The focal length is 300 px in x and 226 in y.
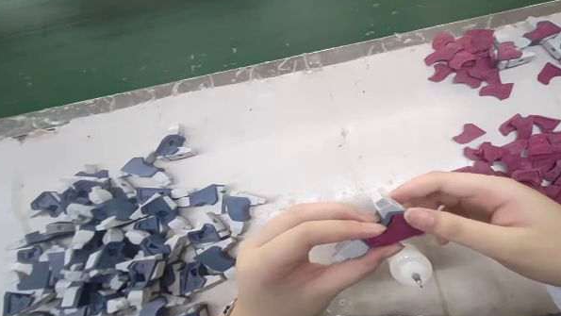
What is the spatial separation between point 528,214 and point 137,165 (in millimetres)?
391

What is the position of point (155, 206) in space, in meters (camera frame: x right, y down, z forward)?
(-0.129, 0.070, 0.359)

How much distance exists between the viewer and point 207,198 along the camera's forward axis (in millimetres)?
352

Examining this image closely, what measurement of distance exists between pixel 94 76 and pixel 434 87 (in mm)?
458

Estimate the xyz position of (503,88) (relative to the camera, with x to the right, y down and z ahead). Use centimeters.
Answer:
(25.1, -10.5, 28.7)

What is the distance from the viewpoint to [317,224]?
0.540 feet

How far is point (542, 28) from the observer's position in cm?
27.8

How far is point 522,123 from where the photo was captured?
27.1 centimetres

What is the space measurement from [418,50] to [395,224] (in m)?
0.301

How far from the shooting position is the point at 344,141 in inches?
13.25

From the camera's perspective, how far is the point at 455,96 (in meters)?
0.307

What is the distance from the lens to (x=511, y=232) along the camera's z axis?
5.21 inches

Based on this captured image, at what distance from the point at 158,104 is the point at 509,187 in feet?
1.361

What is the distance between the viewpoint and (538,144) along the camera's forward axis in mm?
261

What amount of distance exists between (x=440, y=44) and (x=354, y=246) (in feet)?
1.085

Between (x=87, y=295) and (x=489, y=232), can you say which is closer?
(x=489, y=232)

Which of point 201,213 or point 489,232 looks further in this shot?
point 201,213

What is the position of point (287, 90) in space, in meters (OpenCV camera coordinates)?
(0.011, -0.111, 0.374)

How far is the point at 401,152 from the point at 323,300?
0.695 ft

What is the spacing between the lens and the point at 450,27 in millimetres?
329
